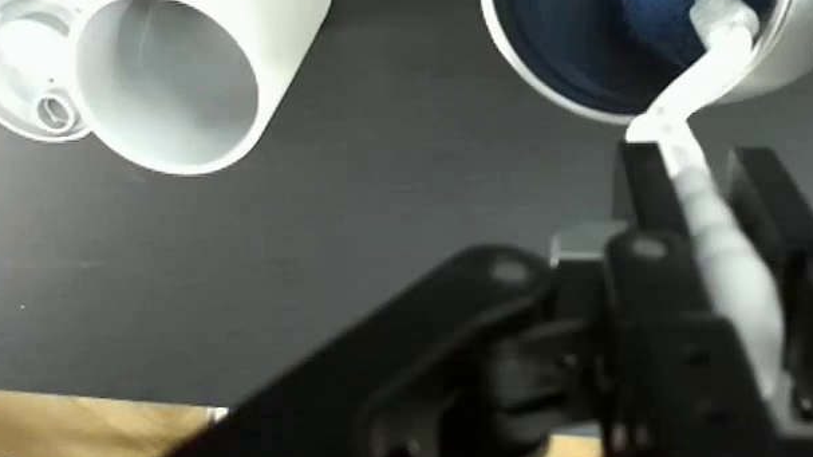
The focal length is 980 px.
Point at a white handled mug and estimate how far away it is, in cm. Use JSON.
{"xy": [188, 40], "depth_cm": 46.5}
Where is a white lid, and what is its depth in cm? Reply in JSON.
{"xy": [15, 27], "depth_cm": 52.7}
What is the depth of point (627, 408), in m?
0.101
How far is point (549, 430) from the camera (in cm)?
12.4
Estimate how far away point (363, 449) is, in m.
0.091
